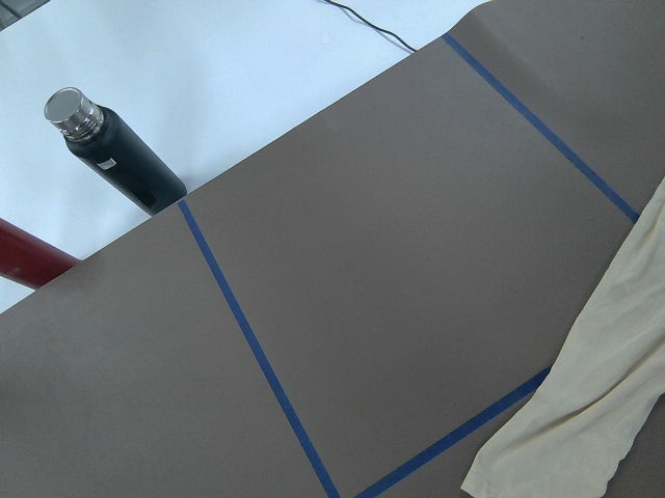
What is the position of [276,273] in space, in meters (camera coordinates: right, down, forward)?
(-0.063, 0.024, 0.545)

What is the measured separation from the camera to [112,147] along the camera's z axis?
1.876 feet

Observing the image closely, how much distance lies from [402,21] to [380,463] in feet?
2.179

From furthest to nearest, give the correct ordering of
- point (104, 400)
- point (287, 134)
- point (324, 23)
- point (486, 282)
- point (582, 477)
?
point (324, 23) > point (287, 134) > point (104, 400) > point (486, 282) > point (582, 477)

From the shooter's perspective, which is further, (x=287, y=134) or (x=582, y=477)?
(x=287, y=134)

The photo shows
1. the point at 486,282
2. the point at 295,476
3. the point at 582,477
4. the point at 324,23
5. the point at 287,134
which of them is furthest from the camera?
the point at 324,23

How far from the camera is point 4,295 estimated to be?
71.0 cm

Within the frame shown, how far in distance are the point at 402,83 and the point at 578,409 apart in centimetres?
41.6

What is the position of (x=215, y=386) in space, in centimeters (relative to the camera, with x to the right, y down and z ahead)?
(-12.4, 14.2, 51.0)

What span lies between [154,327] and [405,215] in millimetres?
311

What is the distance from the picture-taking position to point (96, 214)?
2.489 ft

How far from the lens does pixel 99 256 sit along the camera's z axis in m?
0.599

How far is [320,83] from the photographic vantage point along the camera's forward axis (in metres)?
0.767

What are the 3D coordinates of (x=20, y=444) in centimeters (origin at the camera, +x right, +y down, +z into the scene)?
(-34.3, 21.2, 52.7)

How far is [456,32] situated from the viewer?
2.039ft

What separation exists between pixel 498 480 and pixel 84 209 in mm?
695

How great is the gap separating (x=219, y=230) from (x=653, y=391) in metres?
0.471

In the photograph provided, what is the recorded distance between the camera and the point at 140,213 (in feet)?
2.441

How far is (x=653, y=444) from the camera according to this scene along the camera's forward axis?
41.7 centimetres

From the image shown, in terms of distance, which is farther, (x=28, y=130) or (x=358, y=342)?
(x=28, y=130)

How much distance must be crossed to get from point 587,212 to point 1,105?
0.994 m

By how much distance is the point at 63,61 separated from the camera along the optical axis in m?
0.908

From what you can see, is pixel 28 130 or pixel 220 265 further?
pixel 28 130
